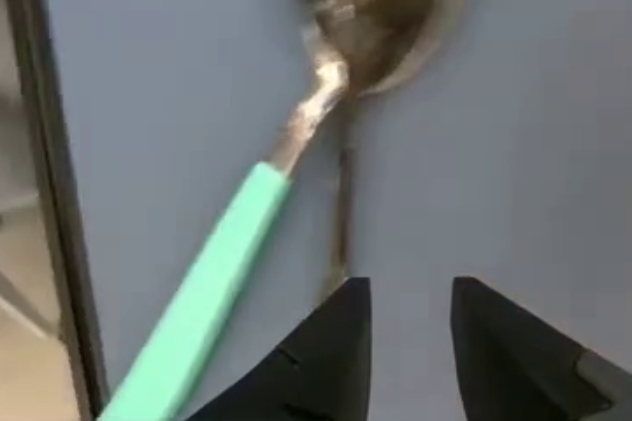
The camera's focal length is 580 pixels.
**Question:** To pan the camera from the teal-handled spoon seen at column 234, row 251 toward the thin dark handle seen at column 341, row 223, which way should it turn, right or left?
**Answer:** right

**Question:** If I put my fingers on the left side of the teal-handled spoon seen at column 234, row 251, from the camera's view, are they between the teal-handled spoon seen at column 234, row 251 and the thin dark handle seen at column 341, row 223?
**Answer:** no

